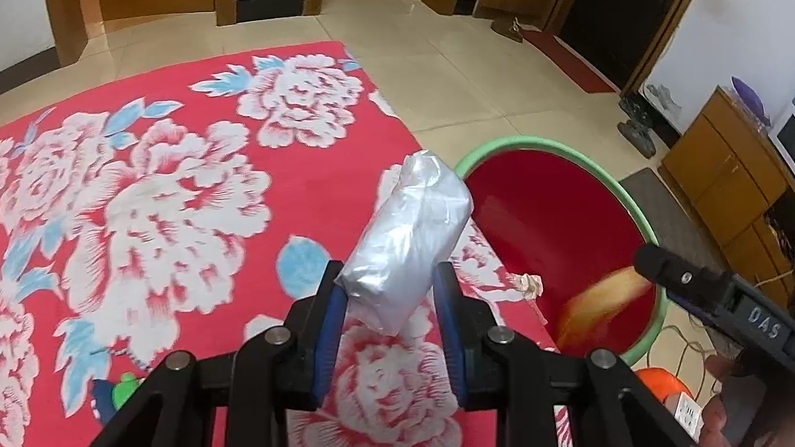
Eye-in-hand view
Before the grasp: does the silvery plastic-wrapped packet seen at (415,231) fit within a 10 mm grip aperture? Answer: No
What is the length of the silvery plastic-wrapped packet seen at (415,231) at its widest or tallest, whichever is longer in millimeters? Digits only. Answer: 68
